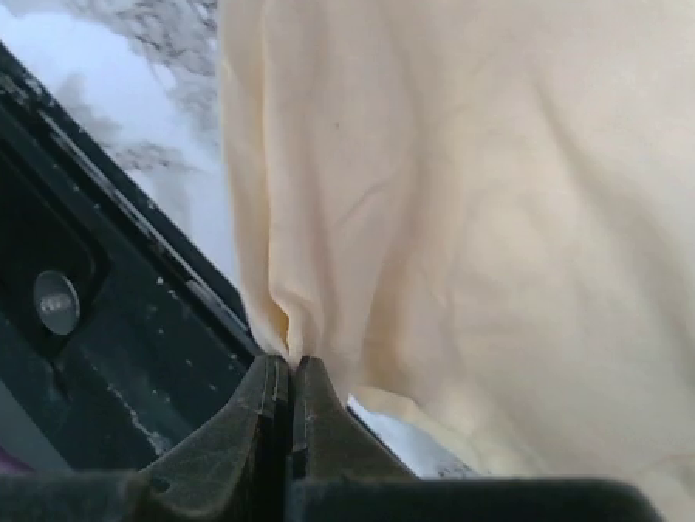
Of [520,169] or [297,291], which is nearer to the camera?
[297,291]

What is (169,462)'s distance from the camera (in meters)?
0.082

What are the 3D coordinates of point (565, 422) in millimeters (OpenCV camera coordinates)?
(64, 48, 180)

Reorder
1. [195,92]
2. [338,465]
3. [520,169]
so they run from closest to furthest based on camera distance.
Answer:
[338,465]
[520,169]
[195,92]

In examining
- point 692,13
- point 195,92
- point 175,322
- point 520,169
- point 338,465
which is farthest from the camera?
point 175,322

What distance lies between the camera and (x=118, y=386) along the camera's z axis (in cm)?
27.0

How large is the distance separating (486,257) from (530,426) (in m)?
0.053

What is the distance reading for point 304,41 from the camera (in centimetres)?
18.1

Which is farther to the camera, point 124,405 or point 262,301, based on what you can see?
point 124,405

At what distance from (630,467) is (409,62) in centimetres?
13.5

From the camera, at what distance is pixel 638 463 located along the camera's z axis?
172 mm

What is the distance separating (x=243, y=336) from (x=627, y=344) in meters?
0.138

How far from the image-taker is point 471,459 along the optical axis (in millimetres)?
196

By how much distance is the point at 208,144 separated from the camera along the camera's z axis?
226mm

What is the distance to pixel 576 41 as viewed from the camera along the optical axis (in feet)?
0.551

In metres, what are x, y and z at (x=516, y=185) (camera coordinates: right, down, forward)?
(0.049, -0.022, 0.182)

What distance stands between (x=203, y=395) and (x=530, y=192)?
0.504 ft

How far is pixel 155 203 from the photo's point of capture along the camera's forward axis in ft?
0.797

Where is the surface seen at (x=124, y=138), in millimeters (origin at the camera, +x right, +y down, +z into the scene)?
(-90, -49, 244)

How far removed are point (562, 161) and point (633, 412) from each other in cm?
7.4

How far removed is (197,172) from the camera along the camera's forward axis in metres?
0.230

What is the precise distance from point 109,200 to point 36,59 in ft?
0.223
